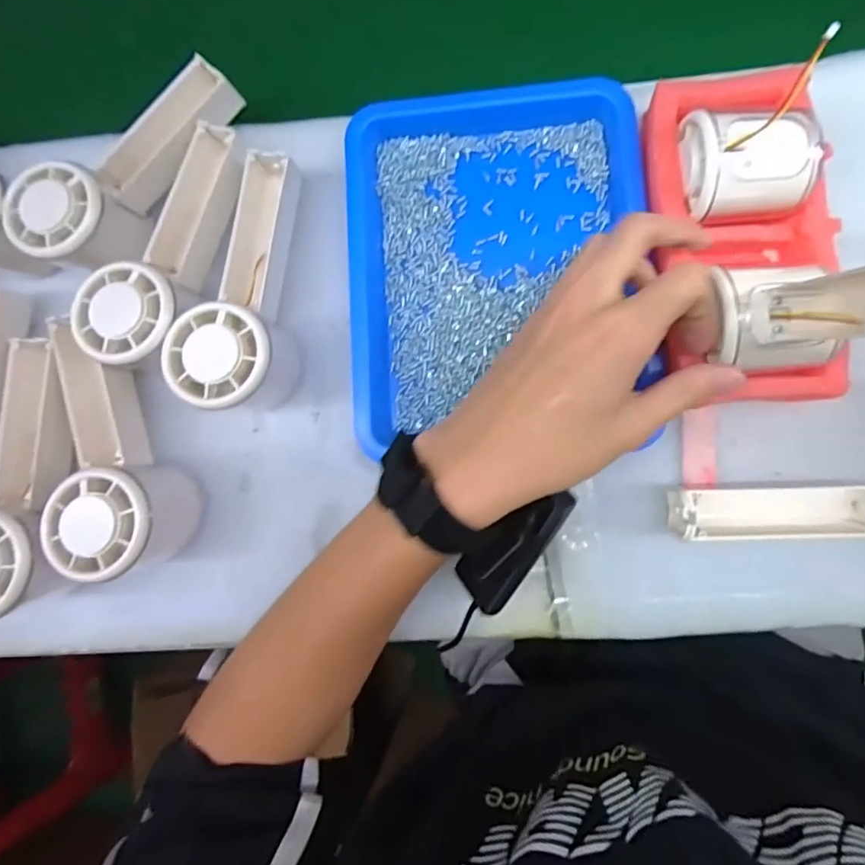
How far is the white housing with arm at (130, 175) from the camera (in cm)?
32.4
